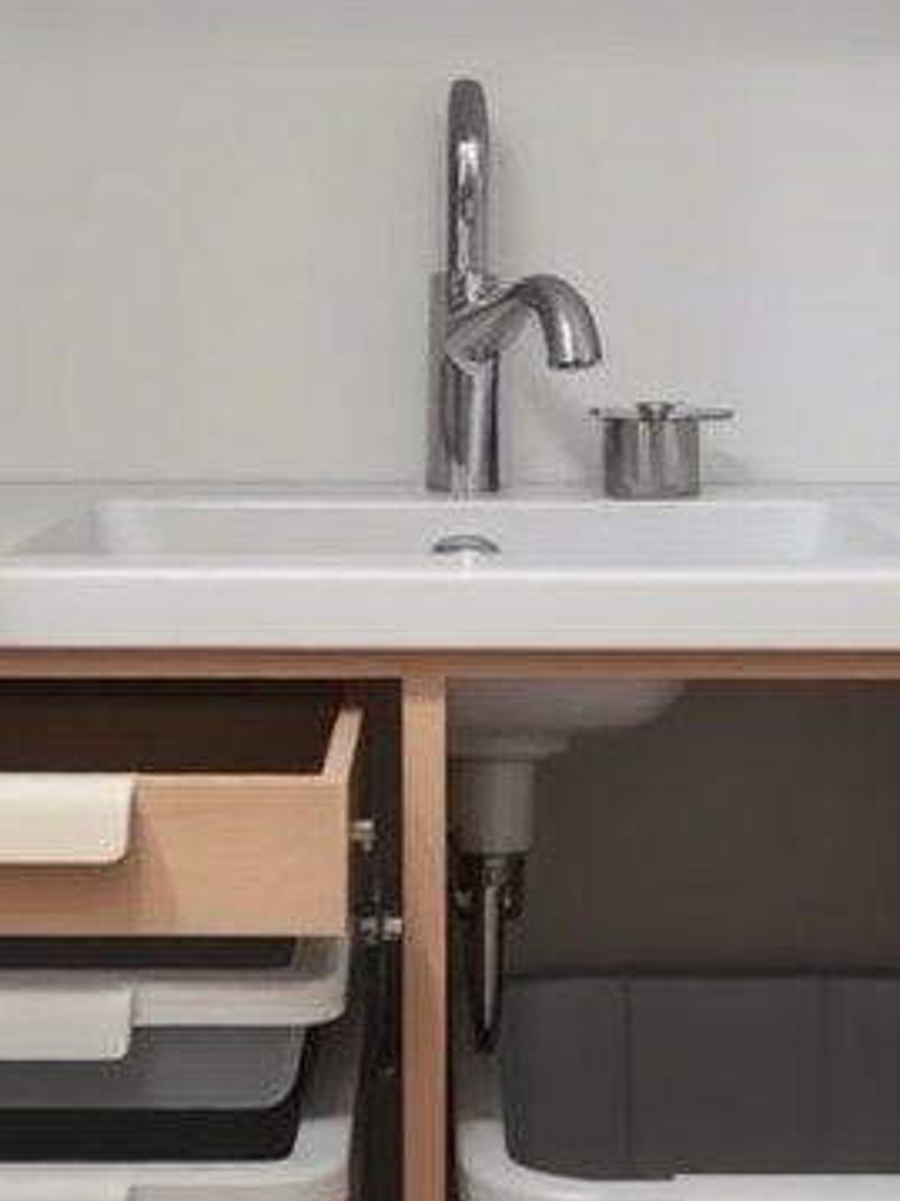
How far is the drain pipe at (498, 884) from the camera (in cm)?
185.6
